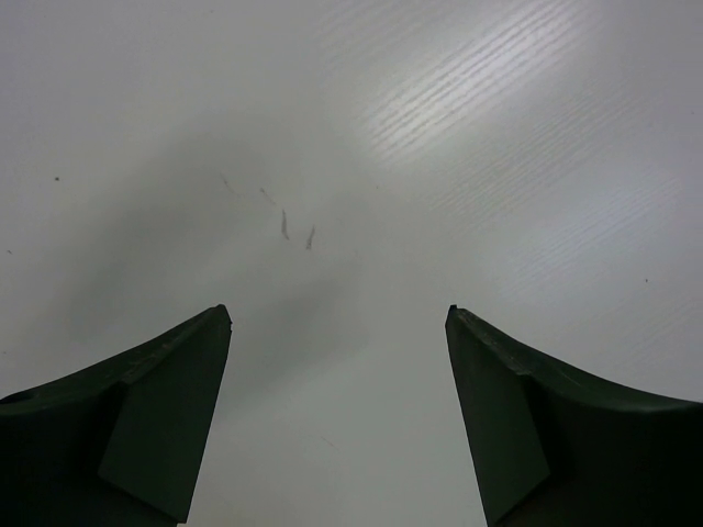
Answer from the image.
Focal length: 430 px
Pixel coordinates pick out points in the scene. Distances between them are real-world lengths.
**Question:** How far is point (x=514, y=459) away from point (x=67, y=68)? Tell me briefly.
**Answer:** Close to 266 mm.

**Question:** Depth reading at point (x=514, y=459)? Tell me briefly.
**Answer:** About 89 mm from the camera.

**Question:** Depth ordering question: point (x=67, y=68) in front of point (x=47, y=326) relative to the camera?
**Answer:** yes

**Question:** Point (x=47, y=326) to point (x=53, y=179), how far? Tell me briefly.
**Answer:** Just about 89 mm.

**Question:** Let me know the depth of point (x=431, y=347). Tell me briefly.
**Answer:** About 277 mm from the camera.

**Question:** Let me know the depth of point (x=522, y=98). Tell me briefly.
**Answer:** About 240 mm from the camera.

